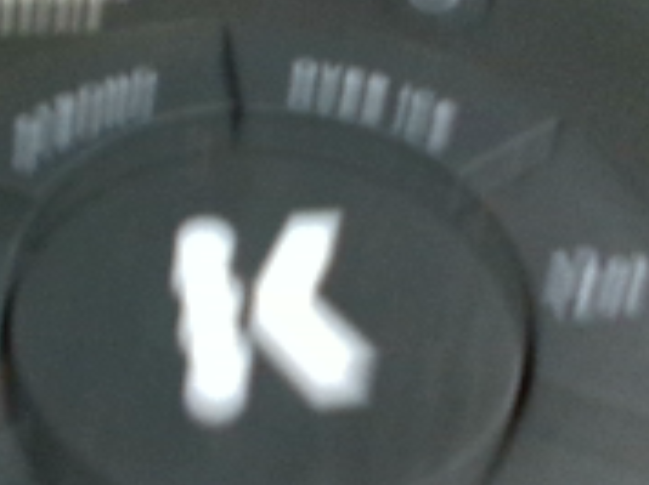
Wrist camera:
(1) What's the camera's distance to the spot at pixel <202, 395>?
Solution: 0.079 m.
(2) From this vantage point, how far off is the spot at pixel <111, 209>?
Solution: 0.090 m.
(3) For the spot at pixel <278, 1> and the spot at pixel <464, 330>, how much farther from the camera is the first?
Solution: 0.026 m.
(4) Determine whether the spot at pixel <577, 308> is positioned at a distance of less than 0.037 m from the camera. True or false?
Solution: False.
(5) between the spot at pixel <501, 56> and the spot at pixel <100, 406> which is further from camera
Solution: The spot at pixel <501, 56>.
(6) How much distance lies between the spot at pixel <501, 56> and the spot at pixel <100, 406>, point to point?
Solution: 0.054 m.
